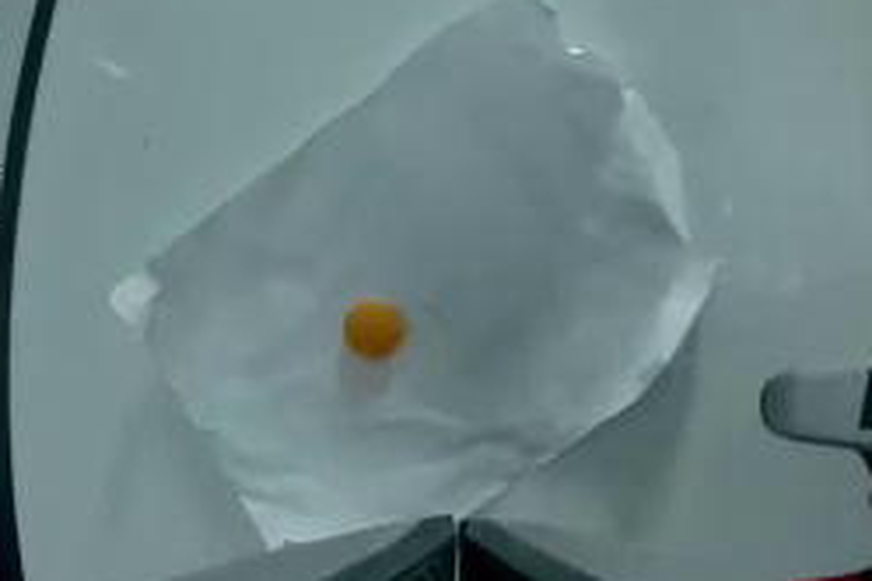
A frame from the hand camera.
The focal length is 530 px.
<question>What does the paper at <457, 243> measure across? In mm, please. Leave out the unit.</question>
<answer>208</answer>
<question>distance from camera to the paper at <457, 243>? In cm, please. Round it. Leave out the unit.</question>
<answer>27</answer>
